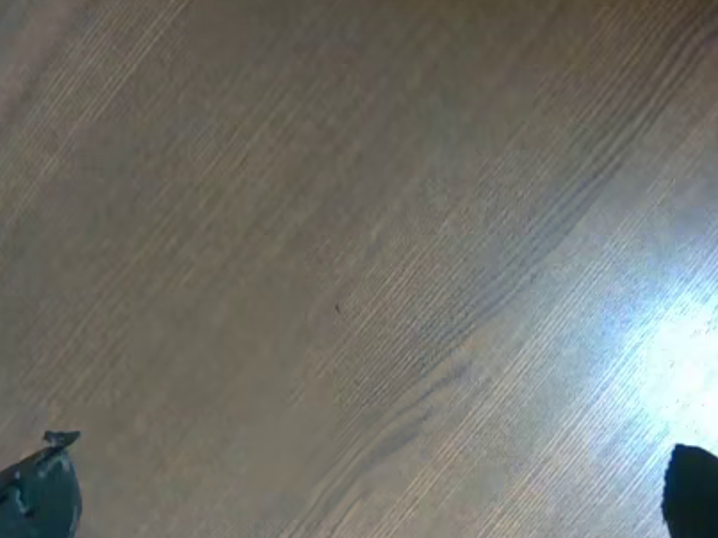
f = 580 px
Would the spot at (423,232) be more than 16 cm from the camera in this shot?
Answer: yes
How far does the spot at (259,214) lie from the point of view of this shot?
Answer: 35.4 cm
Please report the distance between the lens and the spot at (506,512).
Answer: 35.1 cm
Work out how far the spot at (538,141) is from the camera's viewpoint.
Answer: 35.6 cm
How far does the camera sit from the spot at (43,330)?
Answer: 35.2 cm
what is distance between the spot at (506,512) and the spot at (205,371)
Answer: 20.2 cm
